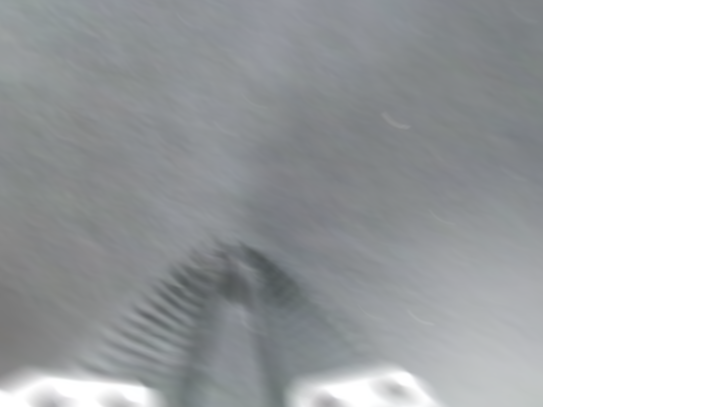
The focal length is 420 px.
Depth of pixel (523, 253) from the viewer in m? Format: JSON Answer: {"value_m": 0.128}
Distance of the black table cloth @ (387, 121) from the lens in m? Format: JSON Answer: {"value_m": 0.124}
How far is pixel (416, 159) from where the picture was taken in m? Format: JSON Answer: {"value_m": 0.126}
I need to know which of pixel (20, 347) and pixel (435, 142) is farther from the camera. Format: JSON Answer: {"value": "pixel (20, 347)"}
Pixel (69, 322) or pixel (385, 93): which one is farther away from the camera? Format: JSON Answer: {"value": "pixel (69, 322)"}
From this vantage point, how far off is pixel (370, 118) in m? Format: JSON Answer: {"value_m": 0.125}
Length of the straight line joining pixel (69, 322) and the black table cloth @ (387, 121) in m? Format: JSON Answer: {"value_m": 0.125}
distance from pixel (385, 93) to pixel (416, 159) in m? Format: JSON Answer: {"value_m": 0.021}
